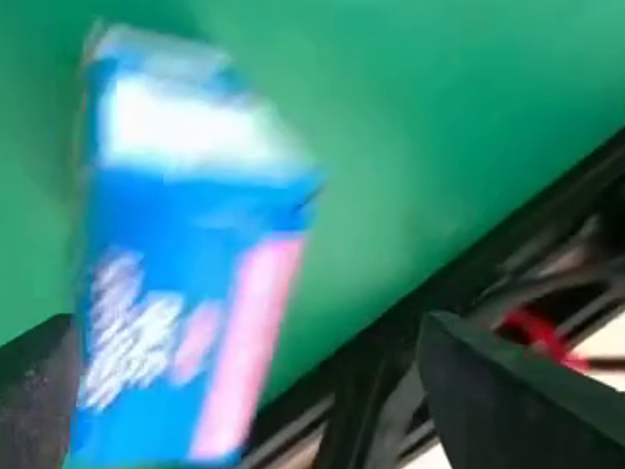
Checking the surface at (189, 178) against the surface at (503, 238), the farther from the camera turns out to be the surface at (503, 238).
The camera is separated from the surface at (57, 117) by 21.2 cm.
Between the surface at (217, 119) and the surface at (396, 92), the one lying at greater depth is the surface at (396, 92).
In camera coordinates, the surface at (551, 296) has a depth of 28.7 cm.
